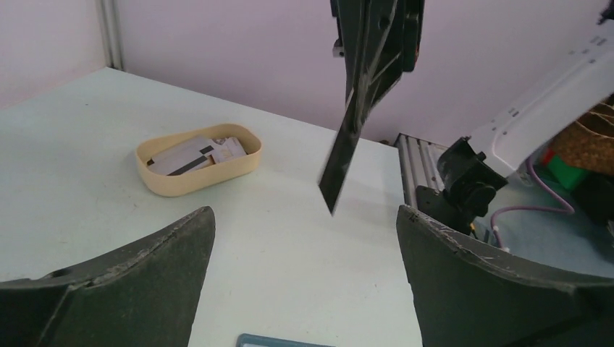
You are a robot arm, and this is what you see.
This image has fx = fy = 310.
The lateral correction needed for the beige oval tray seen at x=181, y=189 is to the left.
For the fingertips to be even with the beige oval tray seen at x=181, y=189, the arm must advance 184 millimeters.
